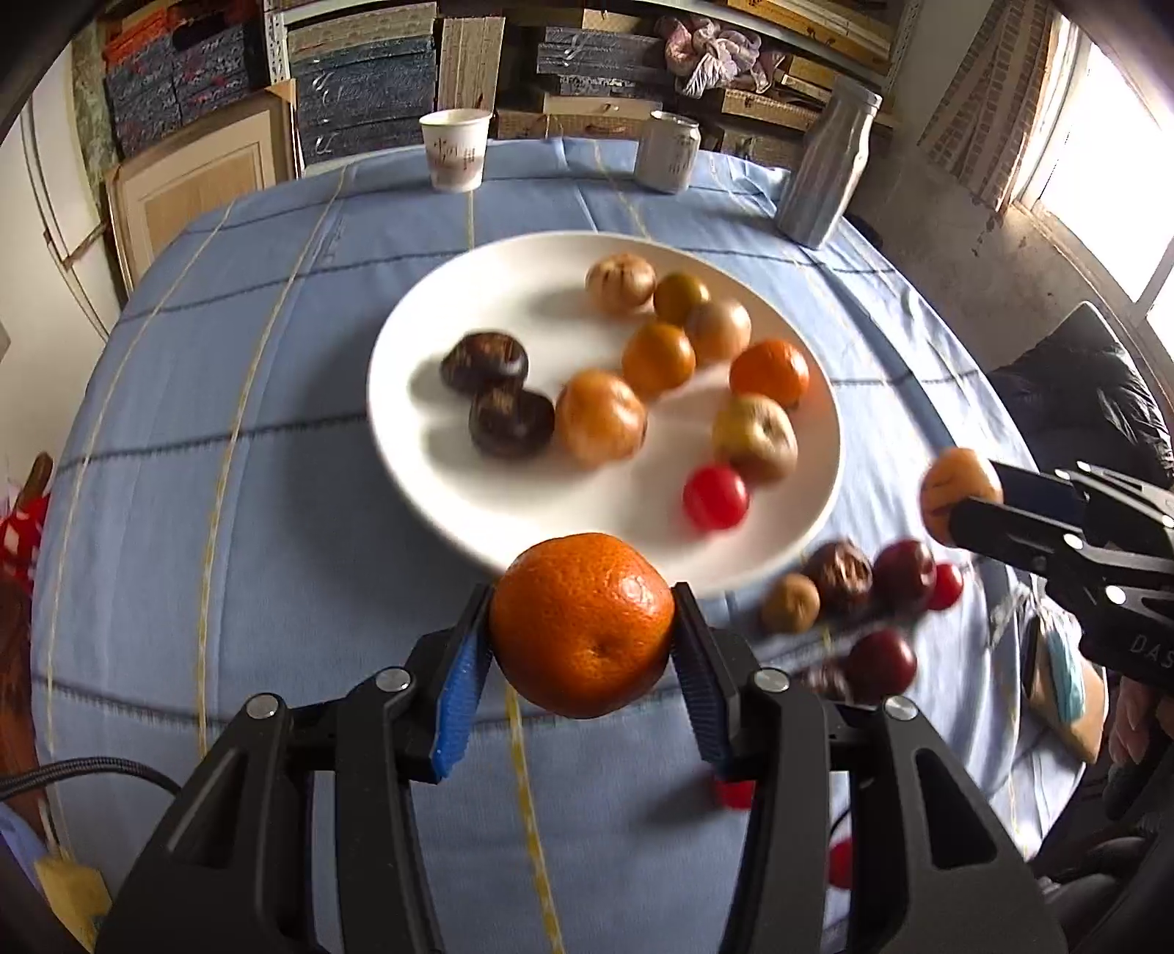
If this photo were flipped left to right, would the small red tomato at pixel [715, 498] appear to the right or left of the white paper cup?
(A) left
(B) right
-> A
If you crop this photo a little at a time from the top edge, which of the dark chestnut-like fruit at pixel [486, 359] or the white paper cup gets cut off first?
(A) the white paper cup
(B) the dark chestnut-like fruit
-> A
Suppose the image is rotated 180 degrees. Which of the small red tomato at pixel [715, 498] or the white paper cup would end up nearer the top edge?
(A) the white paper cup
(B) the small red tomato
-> B
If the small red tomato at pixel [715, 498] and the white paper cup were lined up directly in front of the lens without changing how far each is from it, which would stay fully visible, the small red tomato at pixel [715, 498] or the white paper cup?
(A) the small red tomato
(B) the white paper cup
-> A
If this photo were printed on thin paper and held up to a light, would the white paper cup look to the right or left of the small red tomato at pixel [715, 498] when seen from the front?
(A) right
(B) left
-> B
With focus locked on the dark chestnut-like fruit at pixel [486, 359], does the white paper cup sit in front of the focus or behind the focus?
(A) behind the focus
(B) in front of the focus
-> A
